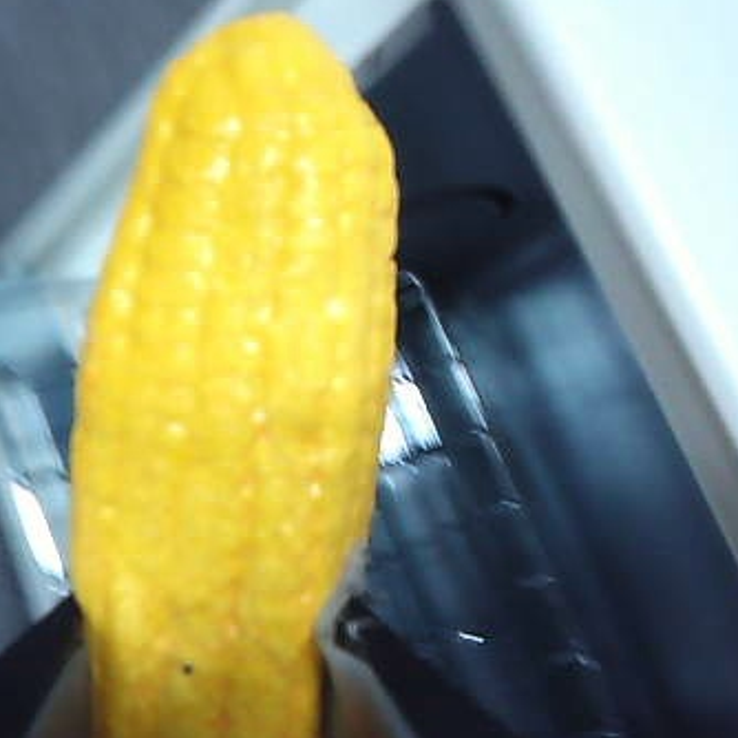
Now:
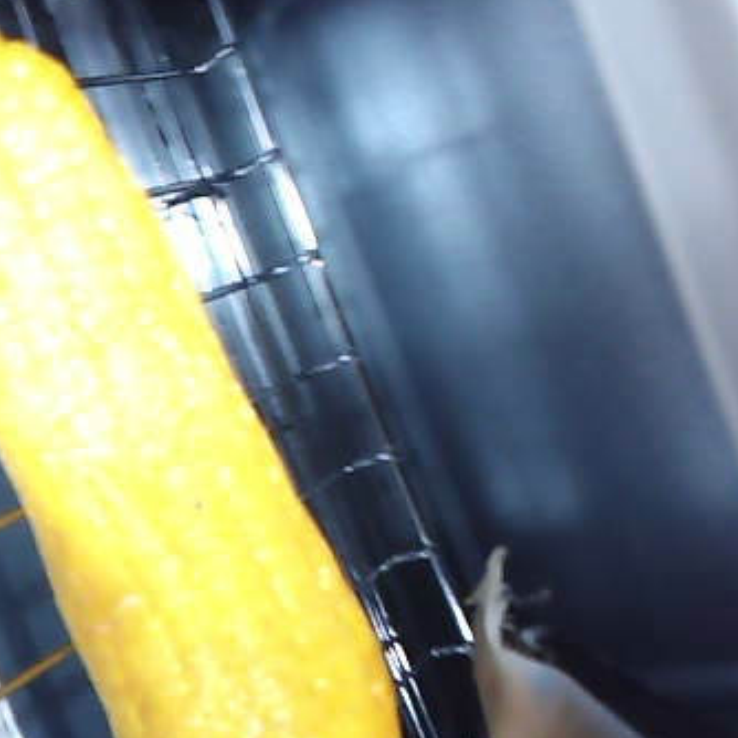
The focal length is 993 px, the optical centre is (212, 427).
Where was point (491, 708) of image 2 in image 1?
on the gripper
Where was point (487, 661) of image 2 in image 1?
on the gripper
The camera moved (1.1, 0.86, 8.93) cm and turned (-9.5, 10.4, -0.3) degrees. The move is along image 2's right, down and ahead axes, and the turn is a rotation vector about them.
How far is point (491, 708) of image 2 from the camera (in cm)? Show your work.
Match in image 1: it moves with the camera, so can't triangulate
Depth ≈ 12.5 cm
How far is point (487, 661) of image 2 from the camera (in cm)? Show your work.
Match in image 1: it moves with the camera, so can't triangulate
Depth ≈ 12.7 cm
